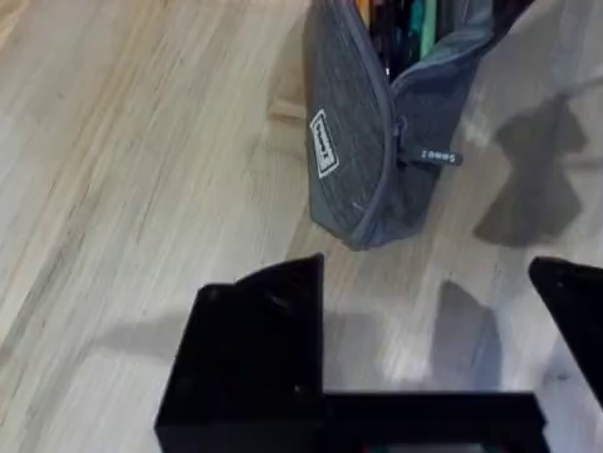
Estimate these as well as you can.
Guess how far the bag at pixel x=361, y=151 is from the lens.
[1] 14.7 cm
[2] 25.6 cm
[2]
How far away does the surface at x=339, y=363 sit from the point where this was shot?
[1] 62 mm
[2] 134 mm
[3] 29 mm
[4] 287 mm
[4]
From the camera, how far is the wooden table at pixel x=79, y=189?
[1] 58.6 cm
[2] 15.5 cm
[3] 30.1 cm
[3]
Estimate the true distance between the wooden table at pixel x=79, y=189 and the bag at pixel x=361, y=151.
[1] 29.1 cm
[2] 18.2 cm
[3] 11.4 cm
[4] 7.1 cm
[2]
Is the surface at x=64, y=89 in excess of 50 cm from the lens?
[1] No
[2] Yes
[1]
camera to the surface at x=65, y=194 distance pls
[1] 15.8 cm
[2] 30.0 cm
[2]
